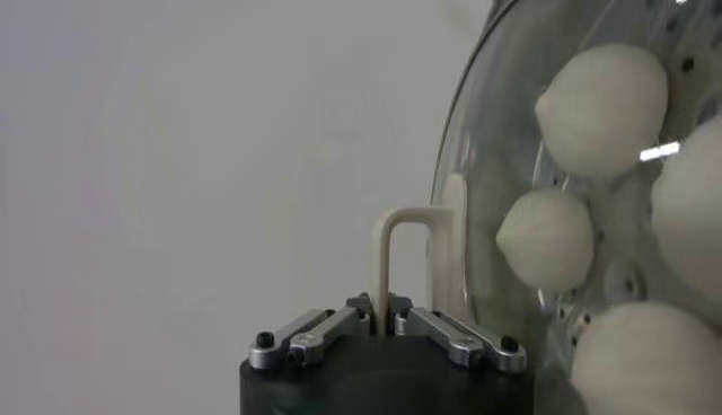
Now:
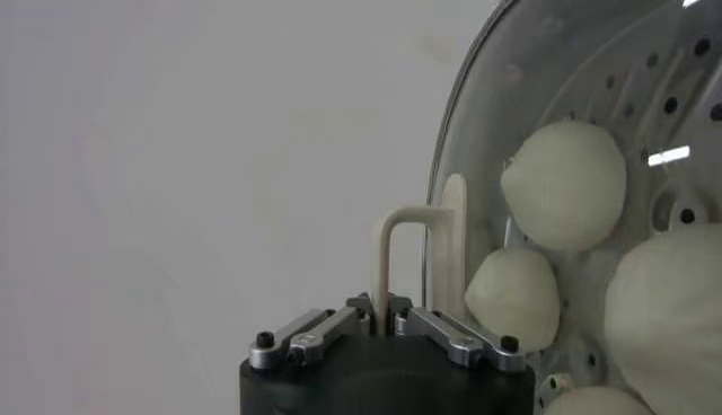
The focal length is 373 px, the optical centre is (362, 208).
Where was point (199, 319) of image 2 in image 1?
[226, 281]
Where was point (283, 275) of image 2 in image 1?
[308, 239]
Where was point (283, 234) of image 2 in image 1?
[308, 199]
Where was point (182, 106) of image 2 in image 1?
[208, 76]
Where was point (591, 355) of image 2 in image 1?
[628, 280]
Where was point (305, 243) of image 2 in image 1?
[329, 208]
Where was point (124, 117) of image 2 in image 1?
[153, 87]
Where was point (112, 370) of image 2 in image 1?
[143, 329]
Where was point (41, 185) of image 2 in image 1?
[75, 151]
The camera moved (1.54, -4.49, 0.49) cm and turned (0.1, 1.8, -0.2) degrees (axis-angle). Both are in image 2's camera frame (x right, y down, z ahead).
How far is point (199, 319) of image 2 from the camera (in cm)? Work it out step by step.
Match in image 1: (226, 281)
Lens distortion: small
With the camera's turn undone = (226, 281) rotated by (-0.1, -1.8, 0.2) degrees = (212, 282)
Disparity in y = 282 - 319 = -37 px
Pixels from centre = 282 - 208 = 74 px
Depth = (focal length * move down - pixels from centre * move ahead) / disparity = (373 * (-4.49) - 74 * 0.49) / (-37) = (-1674.77 - 36.26) / (-37) = -1711.03 / (-37) = 46.2 cm
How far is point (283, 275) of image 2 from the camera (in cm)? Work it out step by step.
Match in image 1: (308, 239)
Lens distortion: small
With the camera's turn undone = (308, 239) rotated by (-0.1, -1.8, 0.2) degrees = (296, 240)
Disparity in y = 240 - 275 = -35 px
Pixels from centre = 240 - 208 = 32 px
Depth = (focal length * move down - pixels from centre * move ahead) / disparity = (373 * (-4.49) - 32 * 0.49) / (-35) = (-1674.77 - 15.68) / (-35) = -1690.45 / (-35) = 48.3 cm
